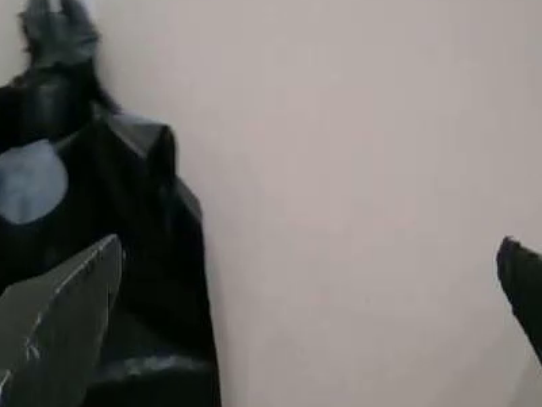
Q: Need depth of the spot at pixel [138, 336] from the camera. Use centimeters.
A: Approx. 47.7 cm.
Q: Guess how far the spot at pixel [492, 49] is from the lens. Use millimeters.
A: Approx. 473 mm.
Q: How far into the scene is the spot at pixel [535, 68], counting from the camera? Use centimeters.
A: Approx. 47.4 cm.
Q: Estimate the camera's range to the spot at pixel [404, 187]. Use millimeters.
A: Approx. 494 mm.
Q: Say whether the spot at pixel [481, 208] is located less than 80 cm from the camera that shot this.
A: Yes.
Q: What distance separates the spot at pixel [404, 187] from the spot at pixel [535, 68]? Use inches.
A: Approx. 6.4 in.
